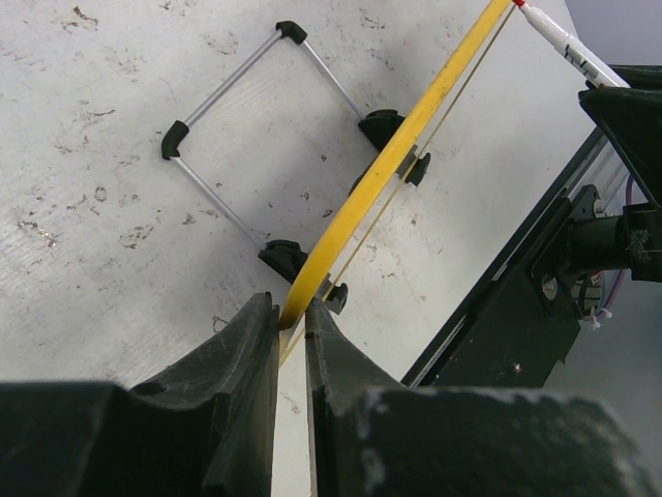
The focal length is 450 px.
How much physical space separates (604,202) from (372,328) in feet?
1.459

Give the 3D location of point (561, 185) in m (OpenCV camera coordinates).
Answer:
(0.287, -0.078, 0.575)

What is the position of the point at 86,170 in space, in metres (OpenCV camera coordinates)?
(-0.145, -0.046, 0.257)

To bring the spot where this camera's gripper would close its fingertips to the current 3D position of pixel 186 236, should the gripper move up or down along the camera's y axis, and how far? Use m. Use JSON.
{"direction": "up", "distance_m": 0.027}

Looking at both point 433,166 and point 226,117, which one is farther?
point 433,166

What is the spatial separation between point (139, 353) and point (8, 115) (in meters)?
0.154

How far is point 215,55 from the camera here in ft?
1.025

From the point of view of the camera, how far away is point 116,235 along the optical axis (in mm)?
263

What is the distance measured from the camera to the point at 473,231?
46.7 centimetres

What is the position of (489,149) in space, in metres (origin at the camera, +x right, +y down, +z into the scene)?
(0.170, -0.106, 0.493)

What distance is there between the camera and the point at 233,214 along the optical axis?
0.307 meters

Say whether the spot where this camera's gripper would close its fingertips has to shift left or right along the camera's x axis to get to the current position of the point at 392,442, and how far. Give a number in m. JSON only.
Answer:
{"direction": "right", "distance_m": 0.018}

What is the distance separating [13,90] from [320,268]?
0.771 ft

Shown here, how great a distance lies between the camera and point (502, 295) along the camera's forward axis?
476mm

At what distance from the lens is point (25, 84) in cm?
24.2

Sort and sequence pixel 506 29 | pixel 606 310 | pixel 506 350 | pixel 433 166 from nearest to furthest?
pixel 433 166, pixel 506 350, pixel 506 29, pixel 606 310

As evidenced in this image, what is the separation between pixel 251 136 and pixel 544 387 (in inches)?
16.86

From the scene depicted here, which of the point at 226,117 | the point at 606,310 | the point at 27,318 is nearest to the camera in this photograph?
the point at 27,318

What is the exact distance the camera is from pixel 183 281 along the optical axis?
28.5cm

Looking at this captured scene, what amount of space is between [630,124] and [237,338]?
256 mm

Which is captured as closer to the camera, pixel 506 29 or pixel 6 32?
pixel 6 32

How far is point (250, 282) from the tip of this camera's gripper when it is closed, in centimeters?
17.1

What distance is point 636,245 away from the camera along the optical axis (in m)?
0.472

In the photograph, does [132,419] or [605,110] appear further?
[605,110]

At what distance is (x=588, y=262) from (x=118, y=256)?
49.9 cm

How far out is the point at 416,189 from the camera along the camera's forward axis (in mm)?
421

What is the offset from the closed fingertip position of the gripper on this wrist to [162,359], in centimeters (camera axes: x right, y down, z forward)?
(-9.1, 5.1, 12.5)
